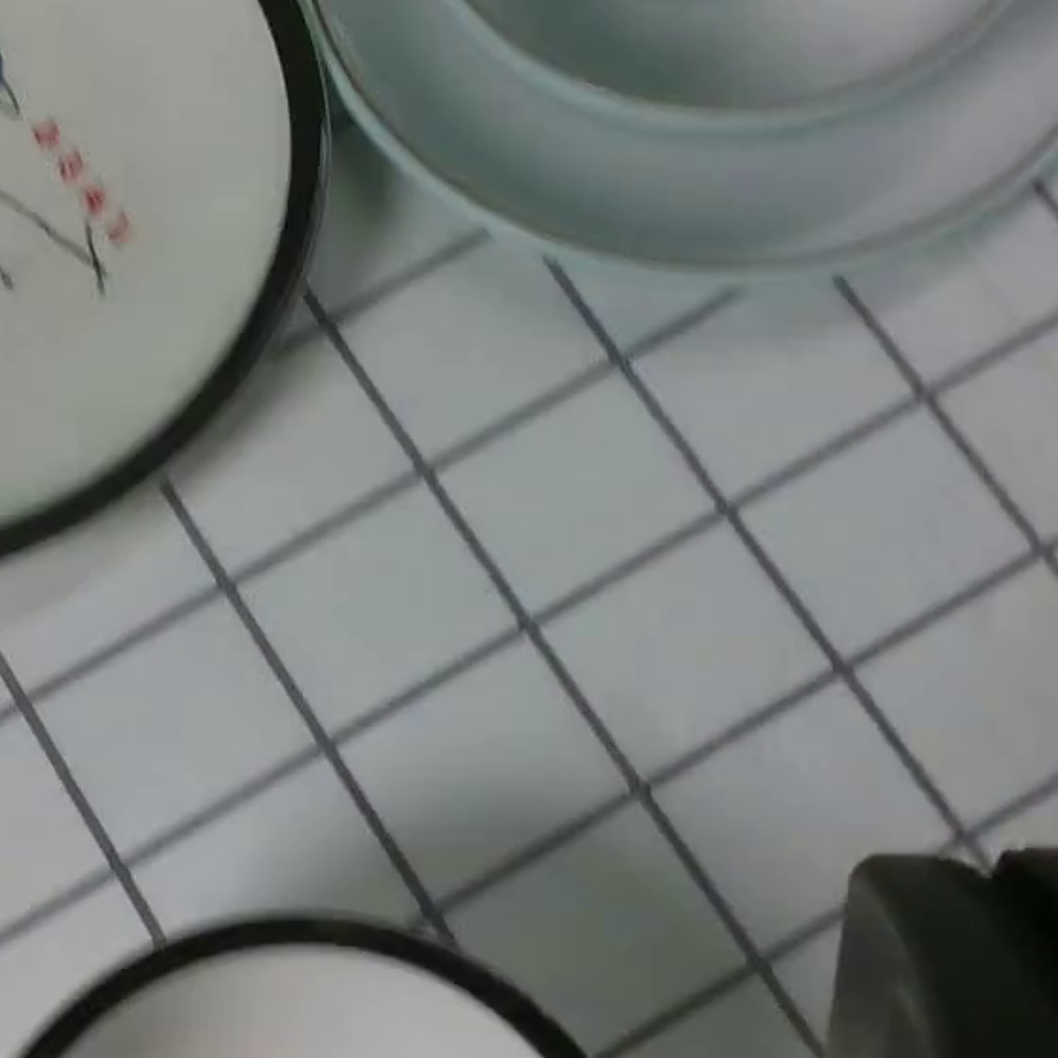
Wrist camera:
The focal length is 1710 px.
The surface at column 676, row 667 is zero centimetres above the work surface.
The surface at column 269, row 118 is two centimetres above the work surface.
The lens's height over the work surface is thirty-four centimetres.
